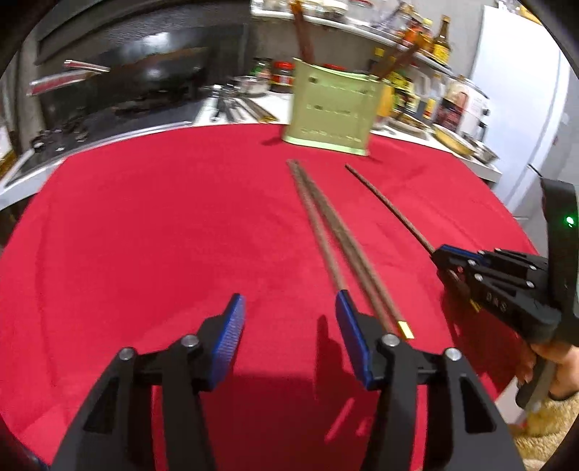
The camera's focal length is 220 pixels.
Looking at the point at (123,101) and the point at (377,313), what sits nearer the lens is the point at (377,313).
Seen from the camera, the point at (141,290) lies at a depth of 14.0 cm.
The depth gap between the point at (372,250) and the farther point at (298,80) is 5.7 cm.
Of the point at (385,319) and the point at (193,73), the camera is farther from the point at (193,73).
